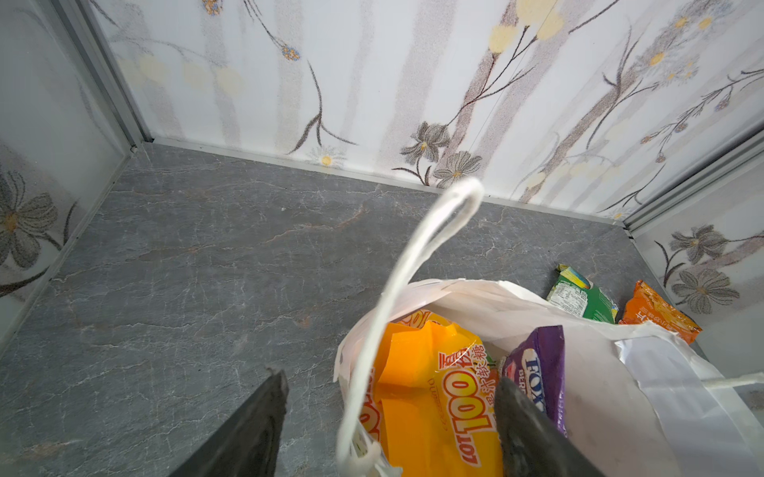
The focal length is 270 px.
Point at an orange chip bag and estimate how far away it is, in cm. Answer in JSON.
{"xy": [648, 307], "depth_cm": 55.0}
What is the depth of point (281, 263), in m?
0.394
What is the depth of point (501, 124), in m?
0.522
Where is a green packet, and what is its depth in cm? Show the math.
Pixel: (574, 293)
Opposite edges: (556, 282), (616, 313)
Apparent size = sqrt((616 - 556)^2 + (313 - 282)^2) = 68 px
Physical size ≈ 13.1 cm
Depth = focal length * physical size / apparent size = 270 * 13.1 / 68 = 52.0 cm
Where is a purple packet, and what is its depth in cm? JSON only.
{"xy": [534, 365], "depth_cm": 17.1}
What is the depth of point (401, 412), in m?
0.169
